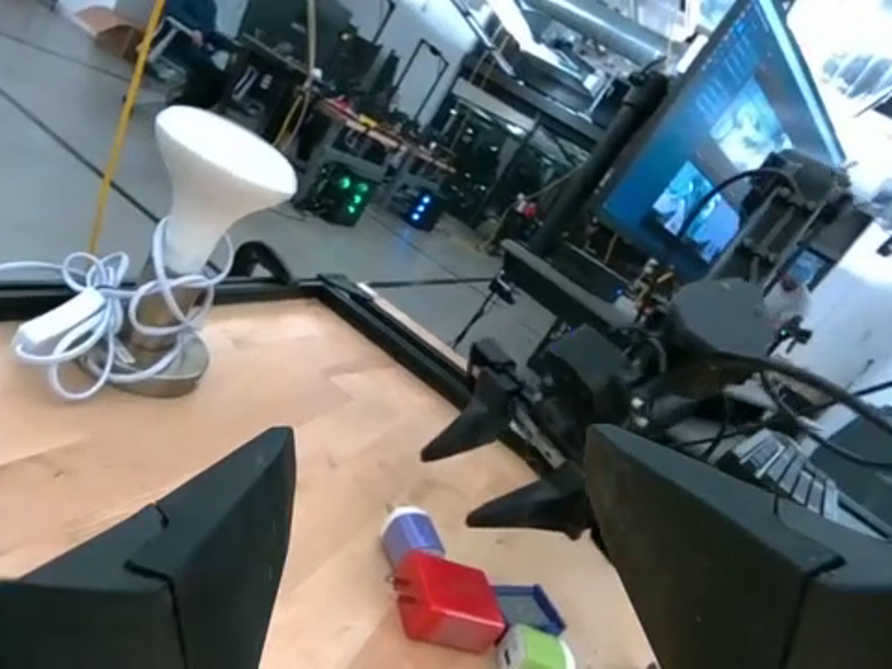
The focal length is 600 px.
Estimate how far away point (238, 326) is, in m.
0.558
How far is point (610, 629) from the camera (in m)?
0.458
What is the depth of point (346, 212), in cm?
488.7
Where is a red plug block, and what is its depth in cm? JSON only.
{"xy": [448, 612], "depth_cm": 33.4}
